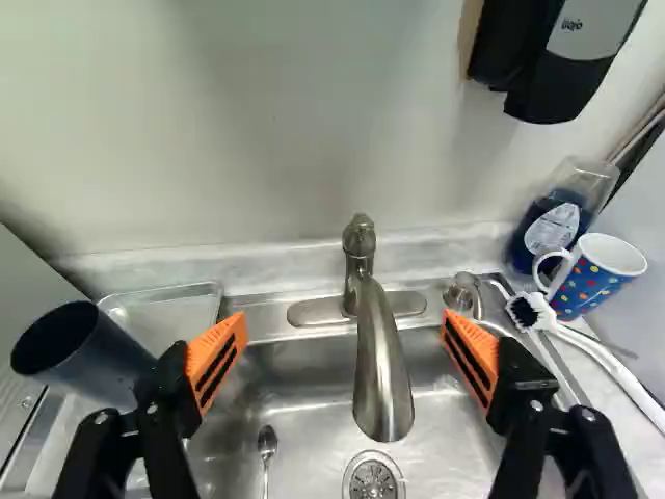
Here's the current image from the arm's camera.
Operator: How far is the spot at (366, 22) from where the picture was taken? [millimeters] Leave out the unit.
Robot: 267
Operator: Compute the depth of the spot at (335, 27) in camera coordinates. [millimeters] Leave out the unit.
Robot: 267
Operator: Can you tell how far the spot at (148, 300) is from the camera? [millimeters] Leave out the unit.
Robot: 484
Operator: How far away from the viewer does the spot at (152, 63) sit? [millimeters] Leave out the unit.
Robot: 271
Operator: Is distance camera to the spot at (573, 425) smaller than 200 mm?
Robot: Yes.
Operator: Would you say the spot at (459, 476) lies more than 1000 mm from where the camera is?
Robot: No.
